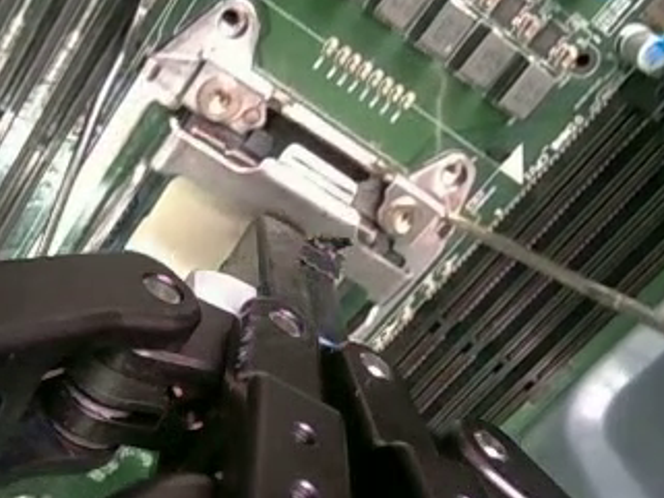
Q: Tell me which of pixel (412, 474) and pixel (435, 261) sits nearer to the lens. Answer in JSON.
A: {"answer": "pixel (412, 474)"}
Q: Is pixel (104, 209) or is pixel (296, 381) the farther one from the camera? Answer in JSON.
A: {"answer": "pixel (104, 209)"}
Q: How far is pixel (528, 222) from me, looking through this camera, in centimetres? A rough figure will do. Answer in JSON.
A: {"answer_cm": 18}
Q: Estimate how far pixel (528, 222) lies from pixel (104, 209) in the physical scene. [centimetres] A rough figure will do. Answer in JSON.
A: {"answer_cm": 9}
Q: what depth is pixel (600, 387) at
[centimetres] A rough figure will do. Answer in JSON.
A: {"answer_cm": 21}
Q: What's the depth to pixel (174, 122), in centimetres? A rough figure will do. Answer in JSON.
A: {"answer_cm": 16}
